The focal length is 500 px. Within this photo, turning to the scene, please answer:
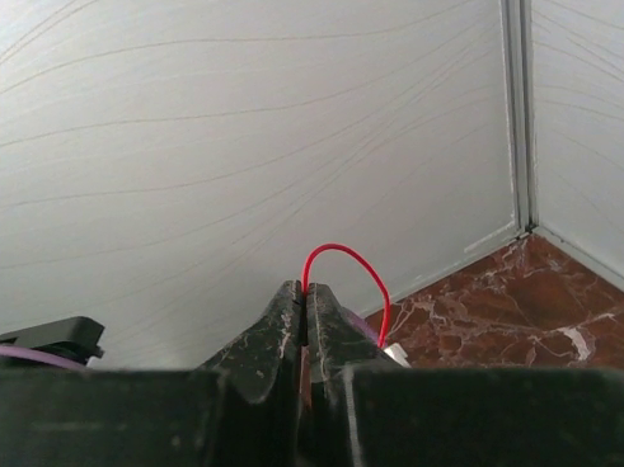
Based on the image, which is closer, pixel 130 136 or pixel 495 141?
pixel 130 136

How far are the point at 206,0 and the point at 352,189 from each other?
0.360 metres

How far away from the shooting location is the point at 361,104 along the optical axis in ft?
2.449

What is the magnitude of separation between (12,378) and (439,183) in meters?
0.879

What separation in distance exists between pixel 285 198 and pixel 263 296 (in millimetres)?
187

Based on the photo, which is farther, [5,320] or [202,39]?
[5,320]

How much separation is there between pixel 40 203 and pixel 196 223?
212 mm

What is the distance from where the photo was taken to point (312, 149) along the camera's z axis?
75.5 cm

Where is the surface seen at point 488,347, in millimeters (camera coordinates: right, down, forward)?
(272, 175, 770)

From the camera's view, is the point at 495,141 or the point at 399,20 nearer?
the point at 399,20

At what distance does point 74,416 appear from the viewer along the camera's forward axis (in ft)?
0.104

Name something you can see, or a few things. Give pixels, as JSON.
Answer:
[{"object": "red wire", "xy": [343, 248]}]

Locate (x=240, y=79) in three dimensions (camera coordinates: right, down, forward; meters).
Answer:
(-0.095, -0.207, 0.666)

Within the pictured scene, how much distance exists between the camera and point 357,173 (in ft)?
2.640

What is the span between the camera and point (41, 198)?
656 millimetres

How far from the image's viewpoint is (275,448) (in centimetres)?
5.3

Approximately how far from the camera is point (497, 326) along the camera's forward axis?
795mm

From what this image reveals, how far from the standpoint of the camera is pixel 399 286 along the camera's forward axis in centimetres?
94.2
